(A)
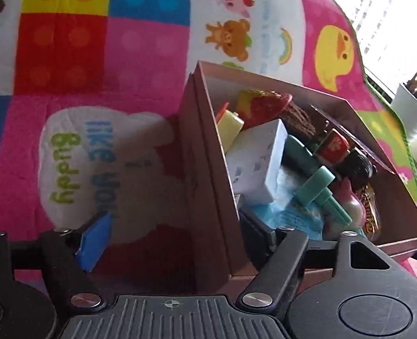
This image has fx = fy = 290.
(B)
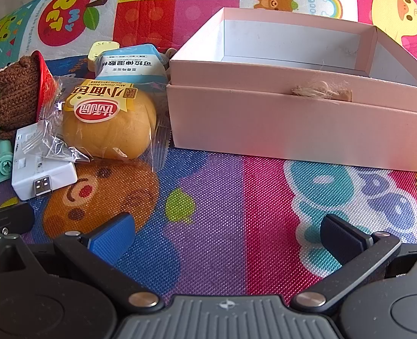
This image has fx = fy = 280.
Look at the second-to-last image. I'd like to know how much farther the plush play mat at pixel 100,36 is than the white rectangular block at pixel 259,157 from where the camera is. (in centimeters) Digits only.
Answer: 7.7
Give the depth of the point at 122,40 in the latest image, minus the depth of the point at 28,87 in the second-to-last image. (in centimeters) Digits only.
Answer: 14.3
